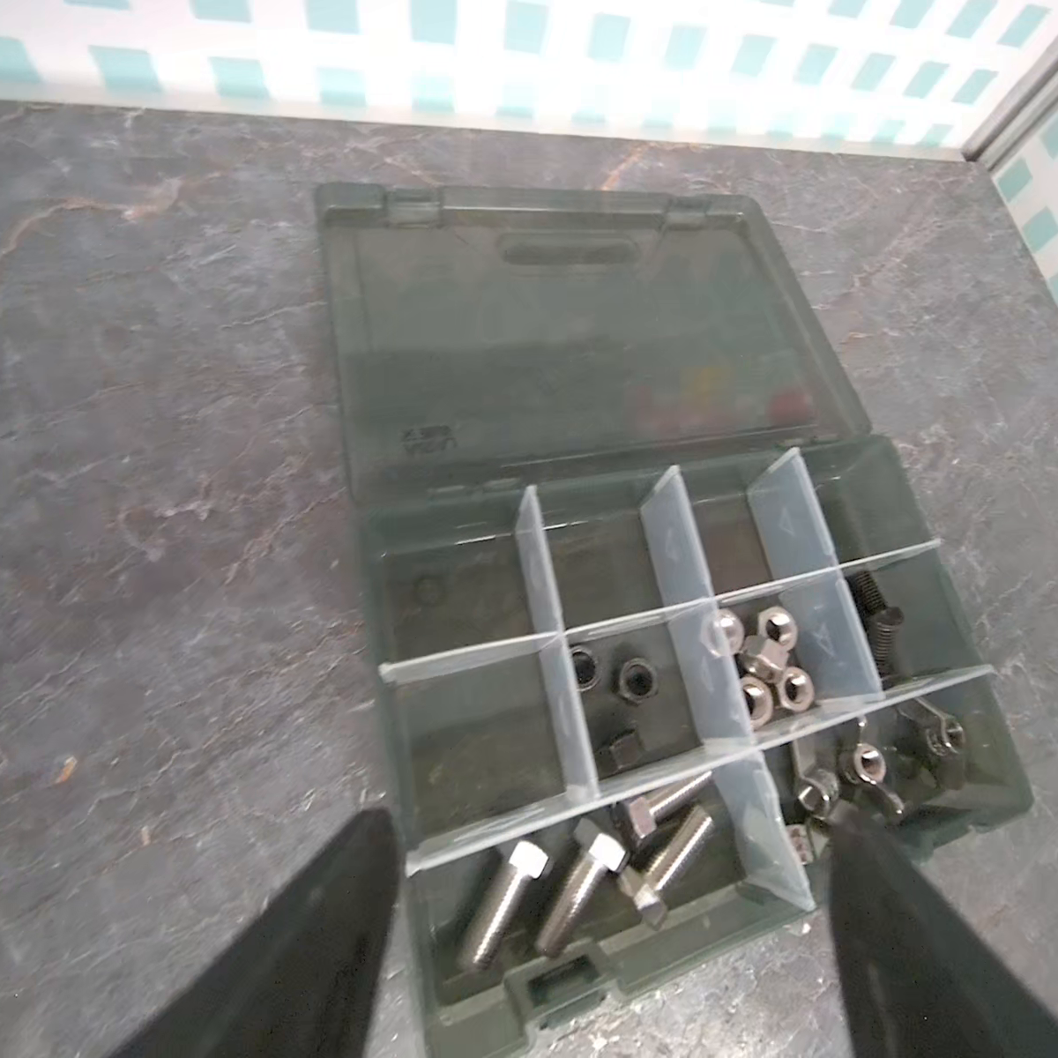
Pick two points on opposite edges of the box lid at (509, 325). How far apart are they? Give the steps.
Actual span ≈ 31.4 cm
Opposite edges: (337, 346), (800, 290)
Span in the image = √((800 − 337)² + (346 − 290)²) = 466 px
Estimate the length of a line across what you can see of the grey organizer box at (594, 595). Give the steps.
Actual span ≈ 30.2 cm
Opposite edges: (369, 625), (937, 551)
Span in the image = √((937 − 369)² + (625 − 551)²) = 573 px
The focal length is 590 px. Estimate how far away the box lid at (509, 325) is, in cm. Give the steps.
Distance = focal length × actual span / span in the image = 590 × 31.4 / 466 = 39.8 cm
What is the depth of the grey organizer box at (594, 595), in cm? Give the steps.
Distance = focal length × actual span / span in the image = 590 × 30.2 / 573 = 31.1 cm
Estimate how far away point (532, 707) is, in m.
0.29
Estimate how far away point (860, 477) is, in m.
0.37
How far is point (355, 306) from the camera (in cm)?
33.1
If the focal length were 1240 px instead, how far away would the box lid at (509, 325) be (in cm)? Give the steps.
Distance = focal length × actual span / span in the image = 1240 × 31.4 / 466 = 83.6 cm
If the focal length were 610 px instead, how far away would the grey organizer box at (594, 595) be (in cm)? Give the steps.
Distance = focal length × actual span / span in the image = 610 × 30.2 / 573 = 32.2 cm
